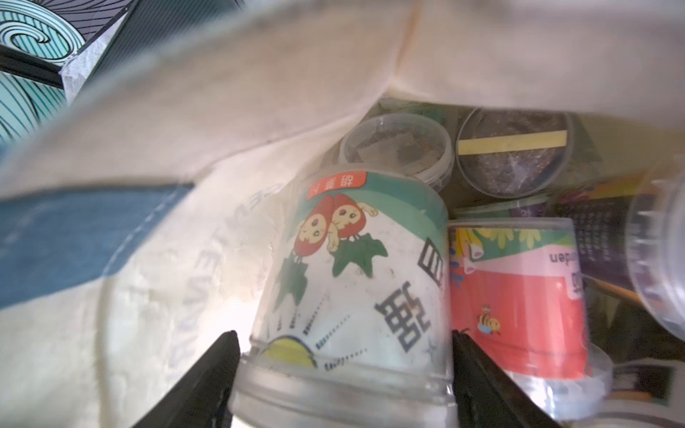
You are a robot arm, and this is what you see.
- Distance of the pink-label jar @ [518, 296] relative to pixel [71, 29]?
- Around 29 inches, point to point.
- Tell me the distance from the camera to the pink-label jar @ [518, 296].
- Roughly 4 inches from the viewpoint.
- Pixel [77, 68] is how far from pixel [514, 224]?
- I'd say 29 inches.
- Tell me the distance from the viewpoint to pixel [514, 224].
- I'd say 4 inches.
